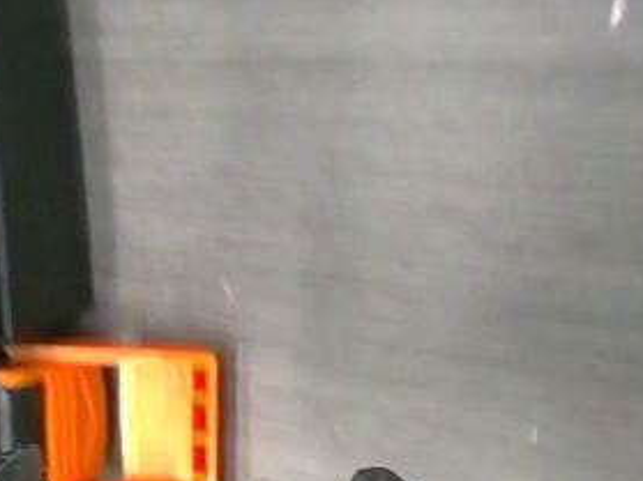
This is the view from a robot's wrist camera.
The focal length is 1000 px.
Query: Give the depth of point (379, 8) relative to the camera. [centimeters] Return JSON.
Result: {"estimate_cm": 19.4}
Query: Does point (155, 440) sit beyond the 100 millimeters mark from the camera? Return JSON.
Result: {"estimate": true}
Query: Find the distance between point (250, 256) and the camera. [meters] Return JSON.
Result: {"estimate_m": 0.211}
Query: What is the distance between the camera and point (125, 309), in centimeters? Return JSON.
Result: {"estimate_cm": 22.9}
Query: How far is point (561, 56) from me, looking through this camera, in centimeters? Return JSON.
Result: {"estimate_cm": 17.8}
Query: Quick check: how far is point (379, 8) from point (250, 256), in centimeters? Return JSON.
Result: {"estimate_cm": 5.6}
